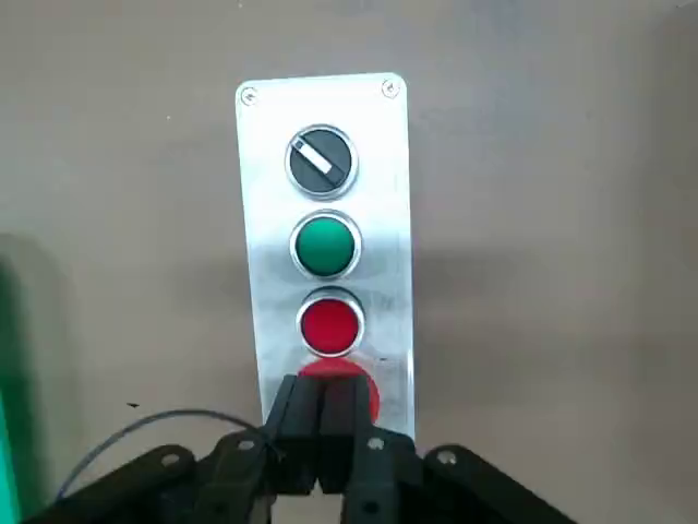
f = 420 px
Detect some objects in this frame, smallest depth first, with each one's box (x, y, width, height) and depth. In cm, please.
metal control panel box: [236, 73, 178, 363], 16.3 cm
green object: [296, 217, 60, 60], 17.0 cm

